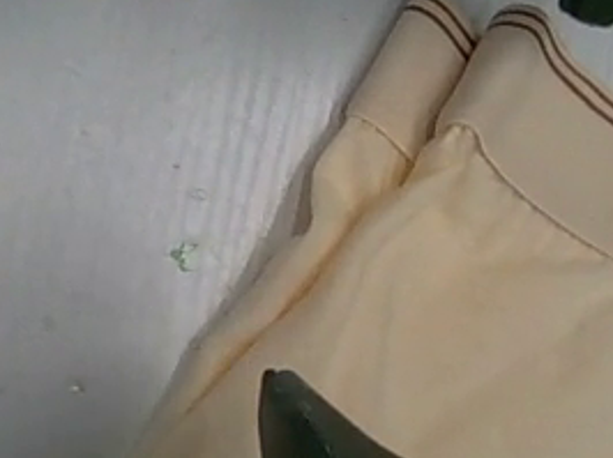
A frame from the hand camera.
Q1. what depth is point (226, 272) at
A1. 18.4 centimetres

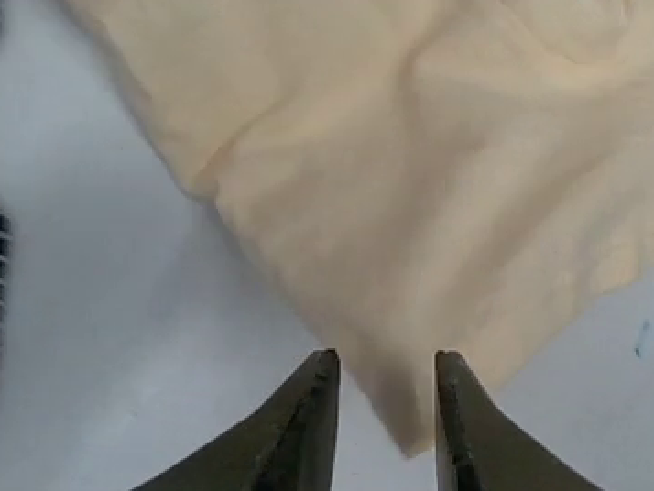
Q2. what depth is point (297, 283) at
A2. 23.2 centimetres

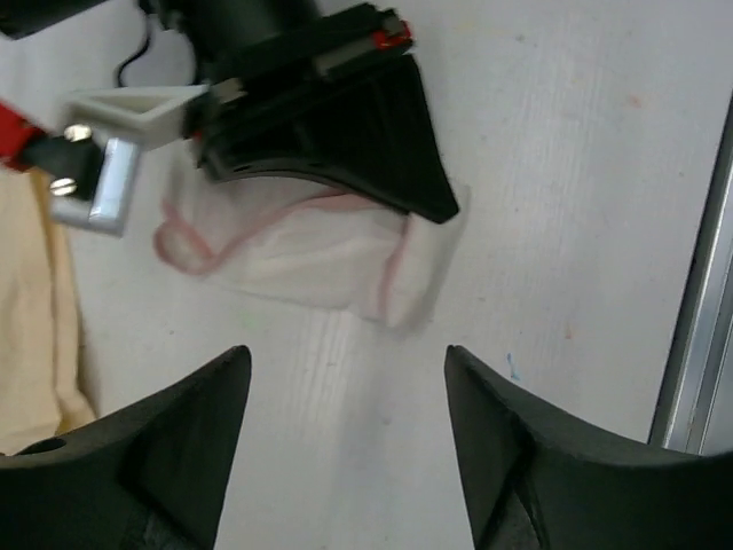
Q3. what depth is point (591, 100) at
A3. 24.1 centimetres

